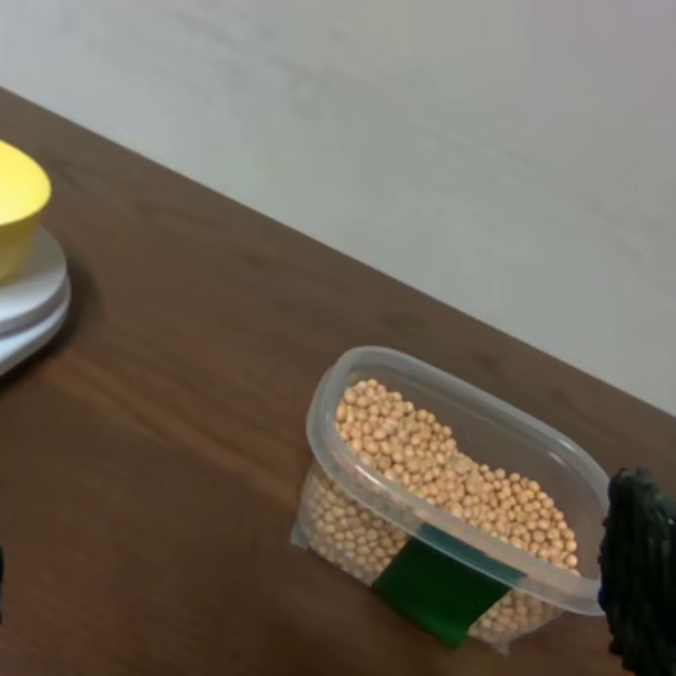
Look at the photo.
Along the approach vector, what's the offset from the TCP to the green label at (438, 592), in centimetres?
About 12.5 centimetres.
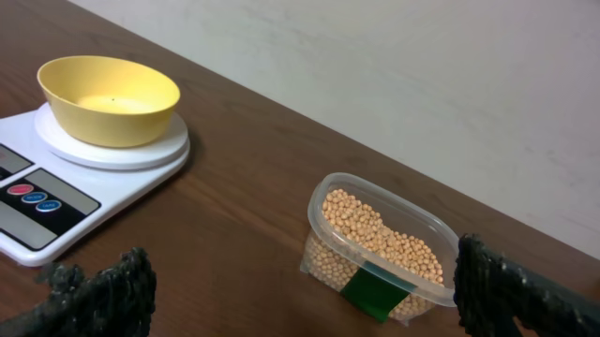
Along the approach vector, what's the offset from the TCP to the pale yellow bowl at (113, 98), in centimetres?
About 26.8 centimetres.
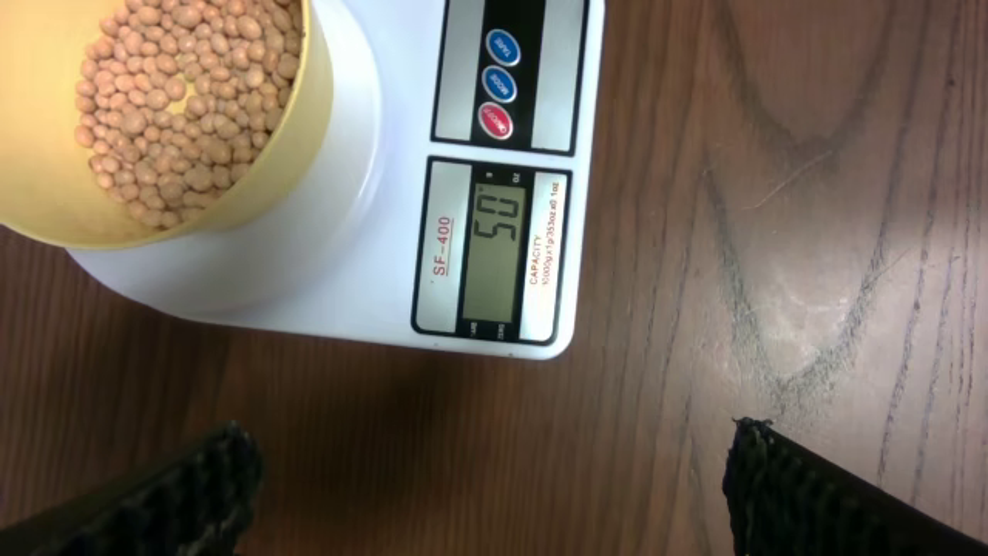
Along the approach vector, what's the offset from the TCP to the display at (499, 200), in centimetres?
About 11.9 centimetres.
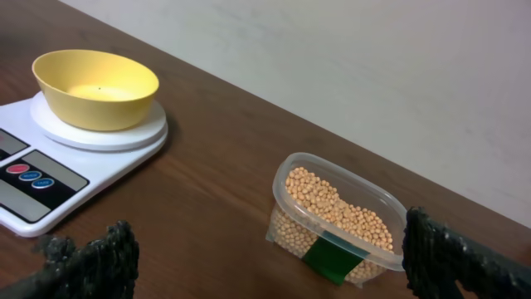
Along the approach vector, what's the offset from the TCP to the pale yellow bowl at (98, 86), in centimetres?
About 26.6 centimetres.
